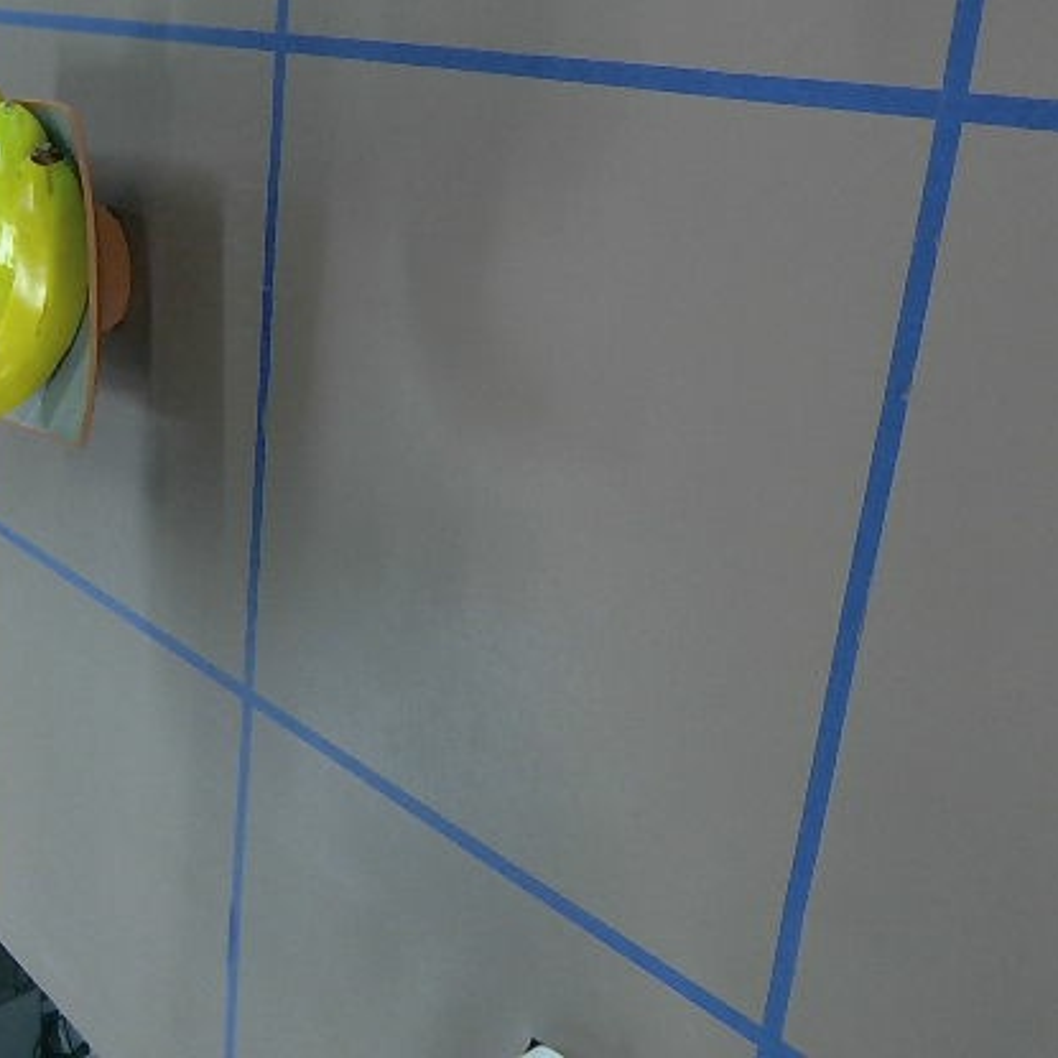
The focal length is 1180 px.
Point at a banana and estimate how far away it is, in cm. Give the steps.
Pixel: (39, 205)
Edge pixels: (8, 412), (46, 145)
Apparent size = sqrt((46 - 8)^2 + (412 - 145)^2) = 270 px
Real size: about 17.5 cm
Depth = focal length * real size / apparent size = 1180 * 17.5 / 270 = 76.5 cm
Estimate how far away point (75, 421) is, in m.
0.73
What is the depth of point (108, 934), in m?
0.93
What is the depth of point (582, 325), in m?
0.54
